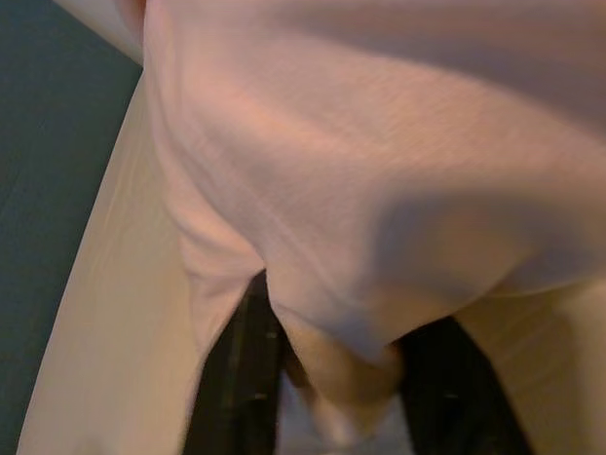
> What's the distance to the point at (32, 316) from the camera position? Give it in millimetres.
569
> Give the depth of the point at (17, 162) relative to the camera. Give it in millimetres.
623
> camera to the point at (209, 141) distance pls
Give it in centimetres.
7.2
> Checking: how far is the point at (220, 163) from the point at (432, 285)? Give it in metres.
0.043
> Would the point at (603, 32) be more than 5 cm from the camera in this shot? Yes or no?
Yes
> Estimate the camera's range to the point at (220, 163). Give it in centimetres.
7.1
